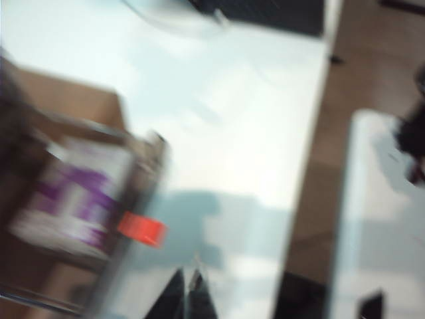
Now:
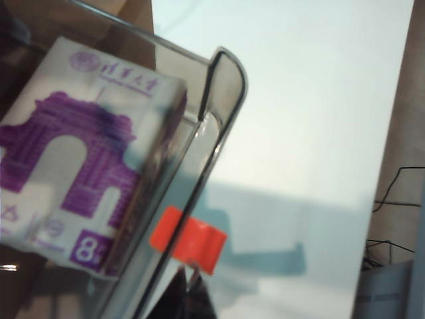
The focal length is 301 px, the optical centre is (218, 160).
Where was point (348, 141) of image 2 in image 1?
[267, 178]
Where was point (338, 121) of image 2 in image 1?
[259, 165]
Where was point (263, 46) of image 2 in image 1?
[202, 118]
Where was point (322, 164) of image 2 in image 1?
[248, 196]
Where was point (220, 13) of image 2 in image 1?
[169, 99]
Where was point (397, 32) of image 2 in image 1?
[300, 96]
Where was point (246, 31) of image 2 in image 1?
[189, 109]
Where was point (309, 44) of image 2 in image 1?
[236, 113]
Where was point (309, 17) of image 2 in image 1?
[234, 94]
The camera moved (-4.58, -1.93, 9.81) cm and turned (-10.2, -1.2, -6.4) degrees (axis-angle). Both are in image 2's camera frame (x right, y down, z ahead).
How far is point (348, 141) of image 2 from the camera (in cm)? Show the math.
Same point in image 1: (267, 178)
Lens distortion: small
Corrected for the turn = (267, 178) rotated by (10.2, 1.2, 6.4) degrees = (274, 130)
Disparity in x = 274 - 348 = -74 px
Pixels from centre = 274 - 218 = 56 px
Depth = (focal length * move right - pixels from centre * move ahead) / disparity = (301 * (-4.58) - 56 * 9.81) / (-74) = (-1378.58 - 549.36) / (-74) = -1927.94 / (-74) = 26.1 cm
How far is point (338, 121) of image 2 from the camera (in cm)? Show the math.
Same point in image 1: (259, 165)
Lens distortion: small
Corrected for the turn = (259, 165) rotated by (10.2, 1.2, 6.4) degrees = (268, 116)
Disparity in x = 268 - 338 = -70 px
Pixels from centre = 268 - 218 = 50 px
Depth = (focal length * move right - pixels from centre * move ahead) / disparity = (301 * (-4.58) - 50 * 9.81) / (-70) = (-1378.58 - 490.5) / (-70) = -1869.08 / (-70) = 26.7 cm
